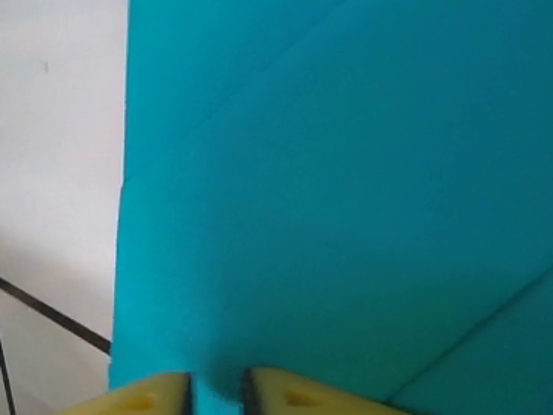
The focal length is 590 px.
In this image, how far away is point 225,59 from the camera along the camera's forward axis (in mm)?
78

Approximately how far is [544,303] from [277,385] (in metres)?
0.04

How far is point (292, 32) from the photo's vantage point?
7.1 cm

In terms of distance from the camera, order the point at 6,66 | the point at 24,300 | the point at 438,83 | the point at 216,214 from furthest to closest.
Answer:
1. the point at 24,300
2. the point at 6,66
3. the point at 216,214
4. the point at 438,83

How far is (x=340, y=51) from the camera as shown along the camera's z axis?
6.8cm

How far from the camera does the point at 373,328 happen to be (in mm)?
78

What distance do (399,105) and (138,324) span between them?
0.07m

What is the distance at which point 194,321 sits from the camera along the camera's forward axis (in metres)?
0.10

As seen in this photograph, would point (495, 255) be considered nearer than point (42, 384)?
Yes

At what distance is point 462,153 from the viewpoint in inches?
2.53

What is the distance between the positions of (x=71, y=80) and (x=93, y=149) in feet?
0.04

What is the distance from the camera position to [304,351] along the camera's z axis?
8.6 cm

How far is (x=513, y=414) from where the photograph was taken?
0.07m

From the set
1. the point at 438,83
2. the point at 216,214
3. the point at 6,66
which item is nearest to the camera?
the point at 438,83

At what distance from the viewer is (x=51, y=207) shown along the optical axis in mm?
119

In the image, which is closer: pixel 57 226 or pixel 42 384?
pixel 57 226

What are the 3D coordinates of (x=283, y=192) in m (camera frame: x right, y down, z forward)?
(0.001, -0.002, 0.080)

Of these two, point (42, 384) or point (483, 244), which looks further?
point (42, 384)

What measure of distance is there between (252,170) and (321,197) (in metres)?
0.01

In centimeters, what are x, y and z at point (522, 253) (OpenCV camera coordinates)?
(2.5, 0.5, 6.4)

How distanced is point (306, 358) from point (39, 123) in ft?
0.22

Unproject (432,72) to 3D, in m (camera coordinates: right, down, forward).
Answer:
(0.016, -0.014, 0.063)
